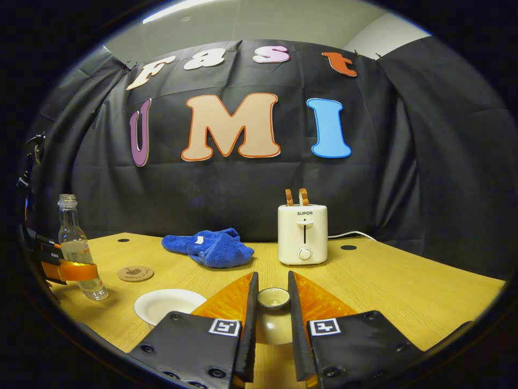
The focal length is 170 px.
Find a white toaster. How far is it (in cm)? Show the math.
Location: (302, 219)
Edges: (278, 234), (327, 234)
Span in pixels = 327 − 278 = 49 px
Physical span ≈ 12.8 cm
Distance = focal length × physical span ÷ span in pixels = 170 × 12.8 ÷ 49 = 44.4 cm
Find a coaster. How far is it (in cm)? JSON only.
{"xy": [141, 276], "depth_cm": 25.6}
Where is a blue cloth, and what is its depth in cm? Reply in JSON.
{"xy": [223, 252], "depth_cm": 40.8}
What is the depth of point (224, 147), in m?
0.61
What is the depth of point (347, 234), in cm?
66.4
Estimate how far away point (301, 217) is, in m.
0.42
